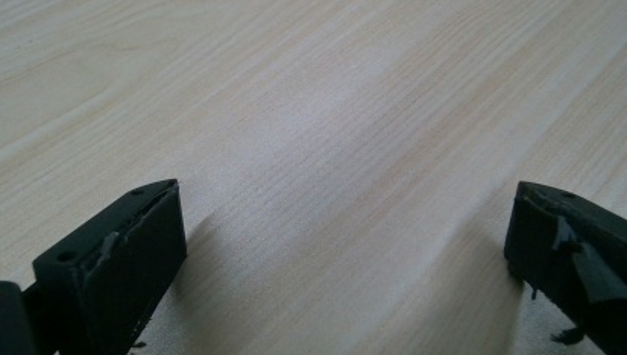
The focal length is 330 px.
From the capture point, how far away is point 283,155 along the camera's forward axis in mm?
117

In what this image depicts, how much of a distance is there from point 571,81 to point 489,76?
3.3cm

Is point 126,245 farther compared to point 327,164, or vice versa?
point 327,164

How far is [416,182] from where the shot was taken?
112mm

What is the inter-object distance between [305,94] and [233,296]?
0.252ft

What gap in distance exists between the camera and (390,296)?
0.097 meters

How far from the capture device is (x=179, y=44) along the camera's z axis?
0.140m

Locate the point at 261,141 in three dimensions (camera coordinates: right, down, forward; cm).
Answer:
(-1.9, -1.3, 11.9)

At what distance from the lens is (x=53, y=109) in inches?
4.96

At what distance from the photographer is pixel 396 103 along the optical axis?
126 millimetres

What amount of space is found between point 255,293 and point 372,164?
0.057 meters

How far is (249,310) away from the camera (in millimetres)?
96

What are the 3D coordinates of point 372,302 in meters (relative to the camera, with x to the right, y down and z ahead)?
(0.017, 0.037, 0.097)

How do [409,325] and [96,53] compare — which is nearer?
[409,325]

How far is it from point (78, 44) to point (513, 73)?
0.182 meters

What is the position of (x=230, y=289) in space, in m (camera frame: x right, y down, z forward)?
(-0.025, 0.033, 0.099)

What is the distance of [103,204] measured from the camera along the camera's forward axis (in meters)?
0.109

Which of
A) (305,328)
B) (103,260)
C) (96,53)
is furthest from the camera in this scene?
(96,53)

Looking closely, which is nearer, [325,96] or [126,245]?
[126,245]

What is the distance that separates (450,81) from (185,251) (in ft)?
0.379

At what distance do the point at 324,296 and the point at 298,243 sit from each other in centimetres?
1.8

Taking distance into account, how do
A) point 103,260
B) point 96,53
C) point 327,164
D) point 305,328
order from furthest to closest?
point 96,53 → point 327,164 → point 305,328 → point 103,260

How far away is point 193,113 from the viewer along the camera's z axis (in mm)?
125
